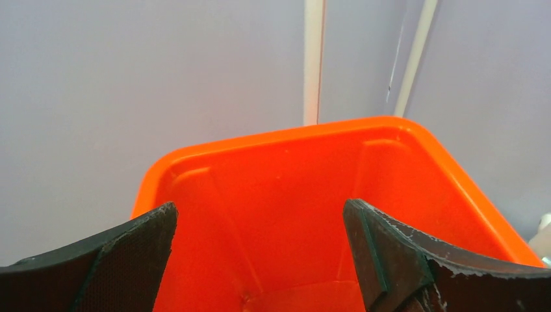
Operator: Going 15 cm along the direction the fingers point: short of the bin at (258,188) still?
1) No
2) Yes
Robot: 1
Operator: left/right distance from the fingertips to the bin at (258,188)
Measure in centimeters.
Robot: left: 1.6 cm
